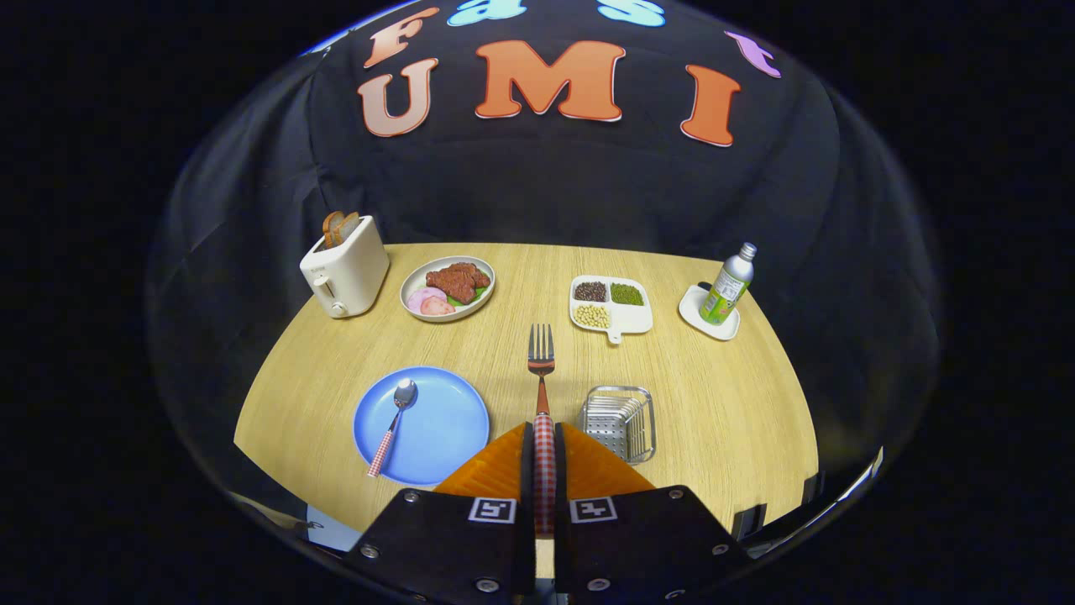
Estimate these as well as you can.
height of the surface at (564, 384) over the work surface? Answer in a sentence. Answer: Relative to the work surface, the height of the surface at (564, 384) is 0.0 centimetres.
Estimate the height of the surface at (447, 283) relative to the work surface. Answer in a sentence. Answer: Measured up from the work surface, the surface at (447, 283) is at 2.5 centimetres.
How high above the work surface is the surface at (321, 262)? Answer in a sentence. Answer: The surface at (321, 262) is 16.4 centimetres above the work surface.
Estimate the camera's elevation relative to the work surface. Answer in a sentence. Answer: The lens's height over the work surface is 35.8 centimetres.
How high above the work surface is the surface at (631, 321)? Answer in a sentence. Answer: The surface at (631, 321) is 1.6 centimetres above the work surface.
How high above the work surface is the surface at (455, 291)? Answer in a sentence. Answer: Measured up from the work surface, the surface at (455, 291) is at 2.1 centimetres.
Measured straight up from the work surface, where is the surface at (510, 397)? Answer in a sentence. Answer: Measured up from the work surface, the surface at (510, 397) is at 0.0 centimetres.
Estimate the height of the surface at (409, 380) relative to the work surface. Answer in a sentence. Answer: The surface at (409, 380) is 1.6 centimetres above the work surface.
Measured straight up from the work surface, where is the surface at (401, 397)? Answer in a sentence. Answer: The surface at (401, 397) is 1.7 centimetres above the work surface.
